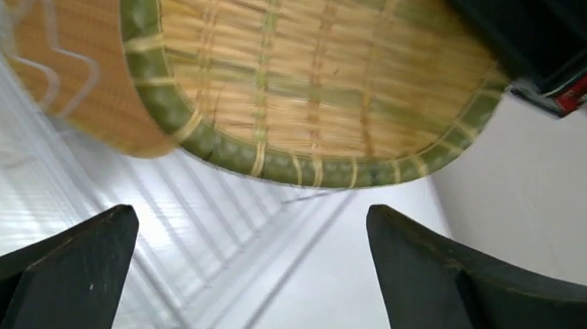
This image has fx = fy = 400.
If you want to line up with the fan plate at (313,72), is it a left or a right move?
right
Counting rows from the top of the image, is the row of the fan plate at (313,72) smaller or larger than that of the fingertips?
smaller
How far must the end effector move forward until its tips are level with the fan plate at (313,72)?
52mm
